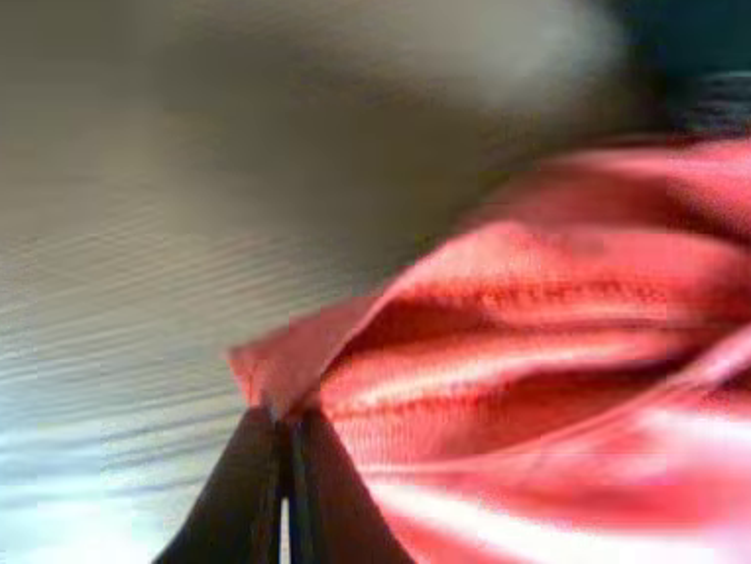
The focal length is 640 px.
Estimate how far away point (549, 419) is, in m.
0.148
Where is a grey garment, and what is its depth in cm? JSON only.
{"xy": [732, 103], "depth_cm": 13.2}
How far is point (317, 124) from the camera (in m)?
0.148
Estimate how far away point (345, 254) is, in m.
0.157
